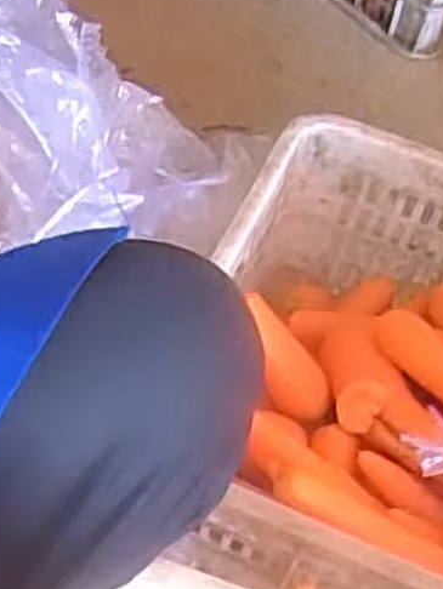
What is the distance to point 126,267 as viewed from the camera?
432 mm

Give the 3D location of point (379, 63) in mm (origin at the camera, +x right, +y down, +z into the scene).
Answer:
(204, -299, 1266)

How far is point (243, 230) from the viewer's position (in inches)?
28.00

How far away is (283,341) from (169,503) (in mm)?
320

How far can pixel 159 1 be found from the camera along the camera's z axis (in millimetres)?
1354

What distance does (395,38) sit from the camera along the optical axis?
128.8cm

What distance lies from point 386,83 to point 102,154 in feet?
2.22

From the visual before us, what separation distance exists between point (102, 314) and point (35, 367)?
0.04m

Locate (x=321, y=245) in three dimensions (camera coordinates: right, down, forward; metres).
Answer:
(0.092, -0.045, 0.894)

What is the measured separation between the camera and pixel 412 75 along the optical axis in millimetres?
1255

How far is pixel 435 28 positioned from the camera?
1266 millimetres

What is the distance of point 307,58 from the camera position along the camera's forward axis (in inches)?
51.11

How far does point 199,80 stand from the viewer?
1310 mm

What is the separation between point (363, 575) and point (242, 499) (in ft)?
0.30

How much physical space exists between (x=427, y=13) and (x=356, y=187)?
499 millimetres

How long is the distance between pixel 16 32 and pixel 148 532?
43.0 cm

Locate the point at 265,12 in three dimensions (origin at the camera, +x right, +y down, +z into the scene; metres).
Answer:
(0.059, -0.385, 1.333)

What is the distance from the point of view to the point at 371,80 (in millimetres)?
1268
